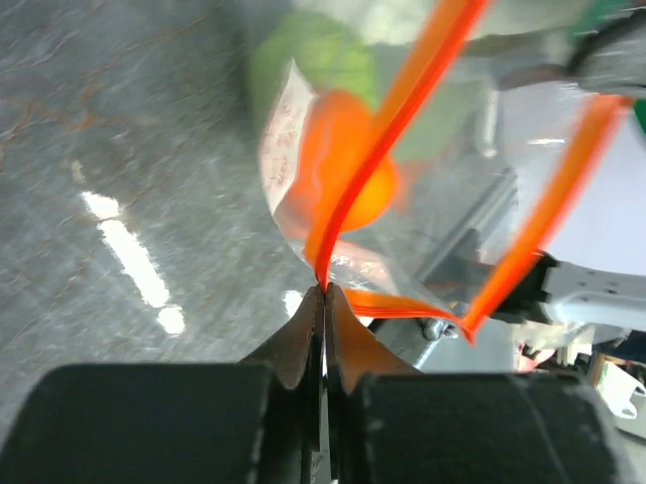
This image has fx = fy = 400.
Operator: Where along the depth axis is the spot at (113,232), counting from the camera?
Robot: 9.3 inches
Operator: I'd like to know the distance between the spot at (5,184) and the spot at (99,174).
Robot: 1.7 inches
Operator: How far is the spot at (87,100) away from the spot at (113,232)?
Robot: 3.0 inches
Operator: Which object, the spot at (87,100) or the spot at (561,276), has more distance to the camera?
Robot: The spot at (561,276)
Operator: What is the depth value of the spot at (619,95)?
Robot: 5.5 inches
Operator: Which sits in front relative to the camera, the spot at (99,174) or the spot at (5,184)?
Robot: The spot at (5,184)
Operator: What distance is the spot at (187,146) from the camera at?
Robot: 10.4 inches
